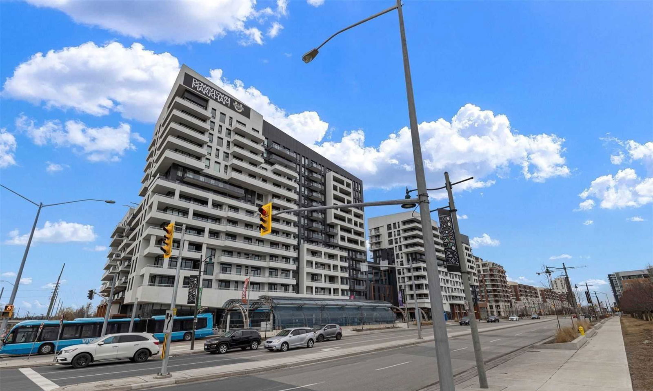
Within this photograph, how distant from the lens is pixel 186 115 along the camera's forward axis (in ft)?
188

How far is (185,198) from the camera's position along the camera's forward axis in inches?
2197

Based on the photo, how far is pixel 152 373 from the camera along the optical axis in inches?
655

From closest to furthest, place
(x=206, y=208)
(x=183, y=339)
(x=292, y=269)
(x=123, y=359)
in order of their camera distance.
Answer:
(x=123, y=359), (x=183, y=339), (x=206, y=208), (x=292, y=269)

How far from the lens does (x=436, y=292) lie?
7.37 meters

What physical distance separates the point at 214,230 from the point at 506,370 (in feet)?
168

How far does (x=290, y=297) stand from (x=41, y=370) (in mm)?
41440

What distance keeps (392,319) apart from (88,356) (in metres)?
62.4

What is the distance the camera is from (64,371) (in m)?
18.1

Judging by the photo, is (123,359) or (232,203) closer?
(123,359)

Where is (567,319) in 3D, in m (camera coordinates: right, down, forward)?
(53.08, 27.19, 71.31)

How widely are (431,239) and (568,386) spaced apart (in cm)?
828

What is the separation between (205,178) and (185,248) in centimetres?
1374

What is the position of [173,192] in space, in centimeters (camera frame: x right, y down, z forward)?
(-2541, -47, 5378)

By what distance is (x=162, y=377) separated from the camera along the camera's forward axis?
14.3 metres

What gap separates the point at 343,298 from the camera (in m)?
73.9

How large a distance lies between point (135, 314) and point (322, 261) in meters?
38.3

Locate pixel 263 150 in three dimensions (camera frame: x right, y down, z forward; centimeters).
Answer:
(-1410, -1010, 7300)

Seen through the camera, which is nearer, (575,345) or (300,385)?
(300,385)

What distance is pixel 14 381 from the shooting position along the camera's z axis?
1570 centimetres

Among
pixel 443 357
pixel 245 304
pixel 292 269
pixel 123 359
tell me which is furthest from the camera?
pixel 292 269

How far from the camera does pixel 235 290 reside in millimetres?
55156

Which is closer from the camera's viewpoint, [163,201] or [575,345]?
[575,345]
